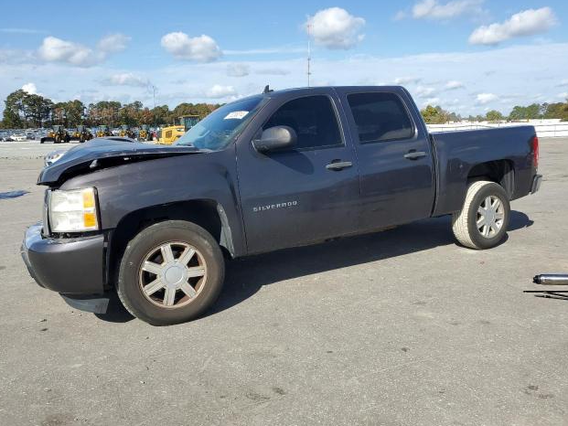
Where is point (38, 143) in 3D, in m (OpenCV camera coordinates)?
(-26.72, -7.53, 52.38)

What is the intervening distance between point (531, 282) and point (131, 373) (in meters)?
3.50

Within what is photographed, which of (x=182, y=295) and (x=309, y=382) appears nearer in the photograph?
(x=309, y=382)

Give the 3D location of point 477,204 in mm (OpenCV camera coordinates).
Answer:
(2139, -96, 5290)

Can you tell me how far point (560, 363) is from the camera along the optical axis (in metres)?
2.91

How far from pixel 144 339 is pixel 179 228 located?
0.84 meters

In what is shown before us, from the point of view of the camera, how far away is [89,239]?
3421 mm

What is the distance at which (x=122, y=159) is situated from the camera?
3568mm

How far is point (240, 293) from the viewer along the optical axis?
436 centimetres

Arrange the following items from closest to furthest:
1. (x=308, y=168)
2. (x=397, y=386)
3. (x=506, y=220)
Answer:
1. (x=397, y=386)
2. (x=308, y=168)
3. (x=506, y=220)

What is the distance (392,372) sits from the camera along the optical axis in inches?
113

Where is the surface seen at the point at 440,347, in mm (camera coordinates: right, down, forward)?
(1028, 887, 3159)

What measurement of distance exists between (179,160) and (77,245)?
96 centimetres

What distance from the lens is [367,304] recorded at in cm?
395

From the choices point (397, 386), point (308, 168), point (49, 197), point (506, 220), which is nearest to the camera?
point (397, 386)

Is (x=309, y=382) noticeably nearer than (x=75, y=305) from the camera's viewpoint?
Yes

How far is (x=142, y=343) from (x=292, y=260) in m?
2.26

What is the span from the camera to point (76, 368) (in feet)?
10.1

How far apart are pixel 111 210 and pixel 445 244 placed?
4.01 meters

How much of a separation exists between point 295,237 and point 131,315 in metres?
1.52

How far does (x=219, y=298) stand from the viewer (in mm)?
4244

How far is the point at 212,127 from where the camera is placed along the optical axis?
15.2 ft

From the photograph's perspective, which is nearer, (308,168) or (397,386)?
(397,386)
